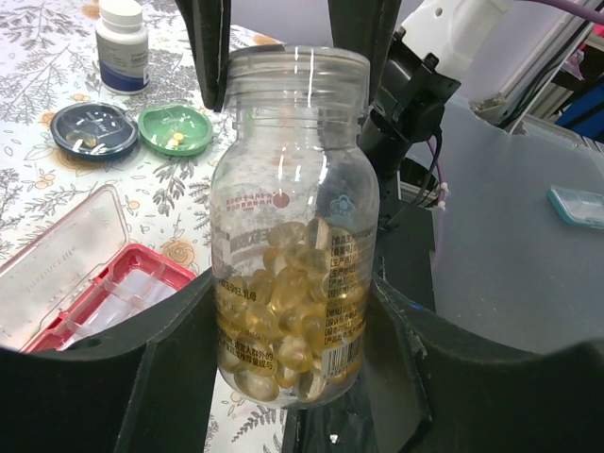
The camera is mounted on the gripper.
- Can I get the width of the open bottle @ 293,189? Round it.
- about 5 centimetres
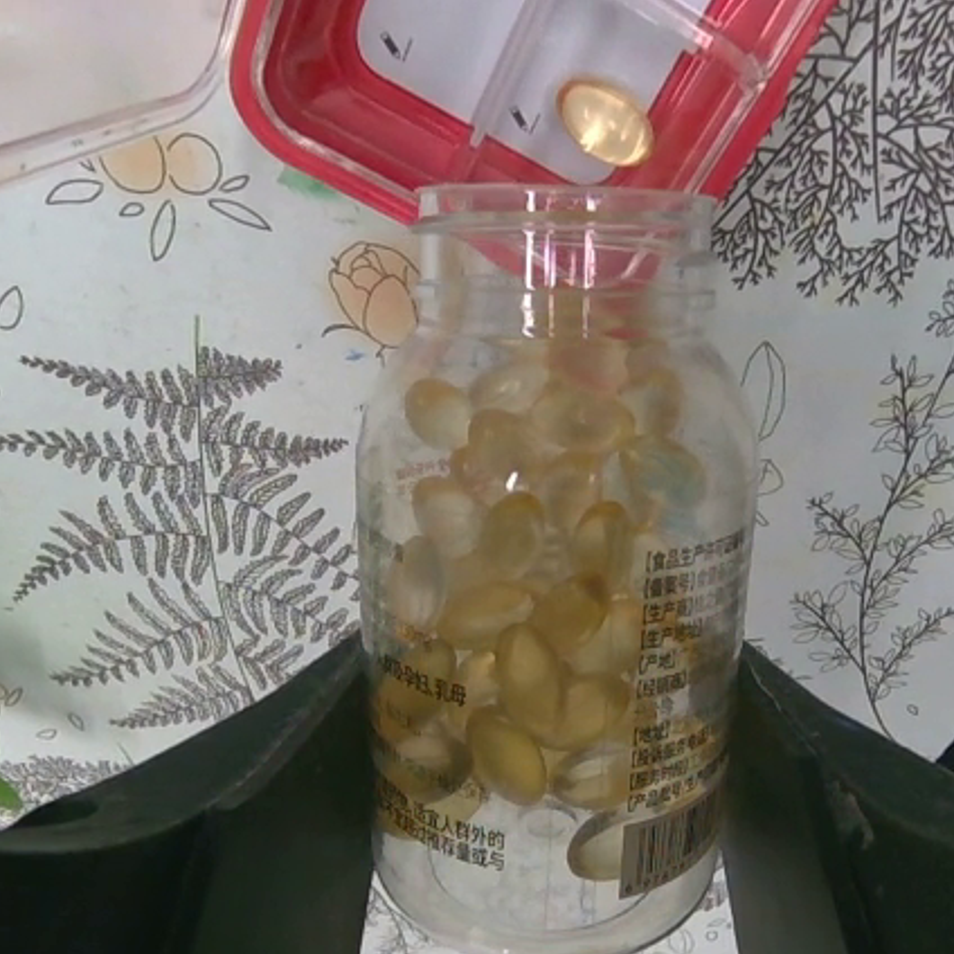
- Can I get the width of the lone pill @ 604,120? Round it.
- about 1 centimetre
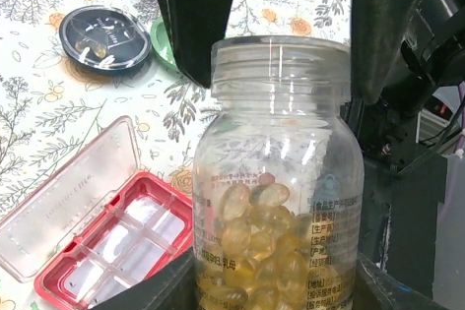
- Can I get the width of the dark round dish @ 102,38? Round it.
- about 7 centimetres
